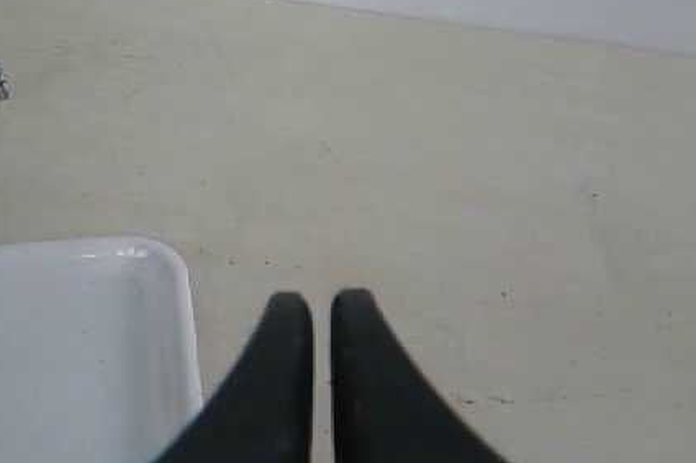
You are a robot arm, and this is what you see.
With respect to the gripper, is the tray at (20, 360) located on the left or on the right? left
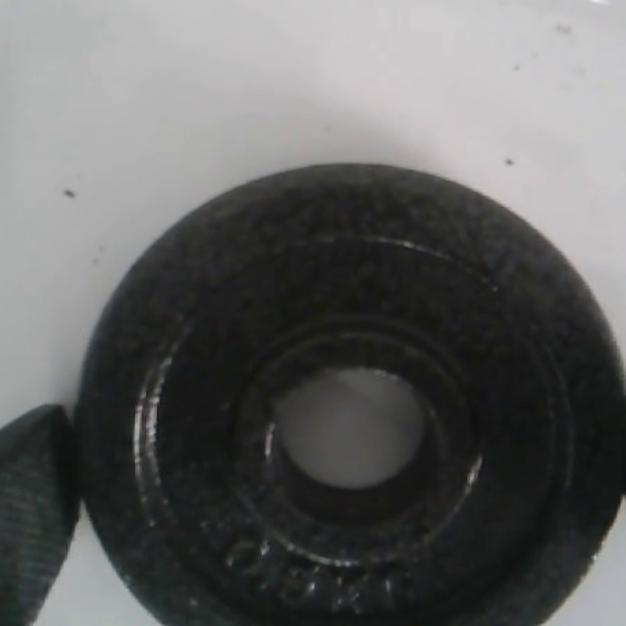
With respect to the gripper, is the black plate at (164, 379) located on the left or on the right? left
